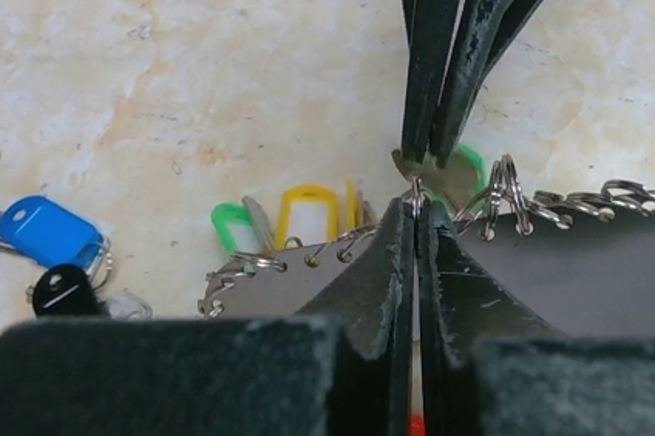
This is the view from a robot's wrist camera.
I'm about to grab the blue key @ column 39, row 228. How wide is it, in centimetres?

approx. 2.2 cm

